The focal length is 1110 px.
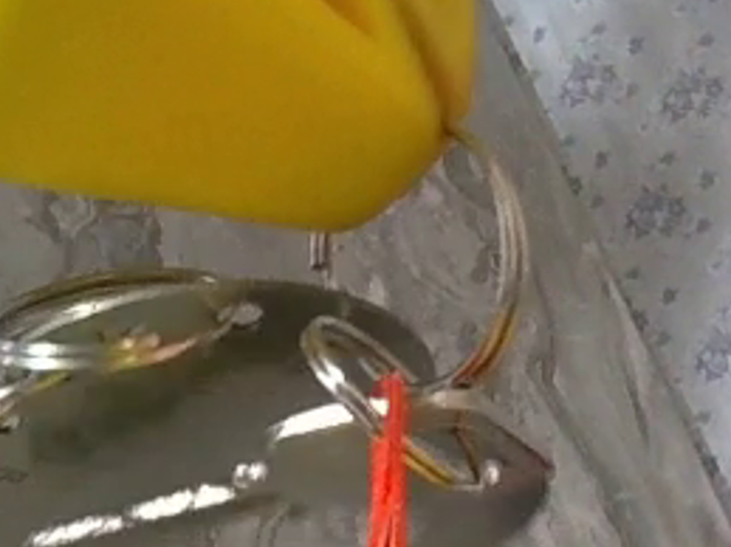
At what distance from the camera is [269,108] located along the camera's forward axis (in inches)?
3.18

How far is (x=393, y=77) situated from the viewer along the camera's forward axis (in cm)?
8.2

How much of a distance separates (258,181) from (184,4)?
0.02m

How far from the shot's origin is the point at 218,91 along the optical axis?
79mm

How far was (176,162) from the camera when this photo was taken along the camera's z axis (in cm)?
8.4

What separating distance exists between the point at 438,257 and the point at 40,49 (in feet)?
1.90

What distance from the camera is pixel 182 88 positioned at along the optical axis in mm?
78

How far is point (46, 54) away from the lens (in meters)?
0.07

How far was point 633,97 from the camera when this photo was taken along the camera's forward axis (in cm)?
81.3

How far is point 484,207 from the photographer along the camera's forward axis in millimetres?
711

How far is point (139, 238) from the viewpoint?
500 millimetres

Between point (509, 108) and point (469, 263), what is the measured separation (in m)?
0.19

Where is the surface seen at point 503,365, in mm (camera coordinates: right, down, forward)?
(80, 53, 638)

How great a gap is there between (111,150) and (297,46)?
17 mm

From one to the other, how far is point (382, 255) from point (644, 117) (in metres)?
0.29

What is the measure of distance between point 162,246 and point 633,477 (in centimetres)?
33.4

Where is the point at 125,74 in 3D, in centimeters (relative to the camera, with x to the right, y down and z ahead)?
(-1.7, -1.4, 7.7)

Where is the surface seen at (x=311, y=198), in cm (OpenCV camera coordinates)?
(-0.4, -0.6, 8.9)
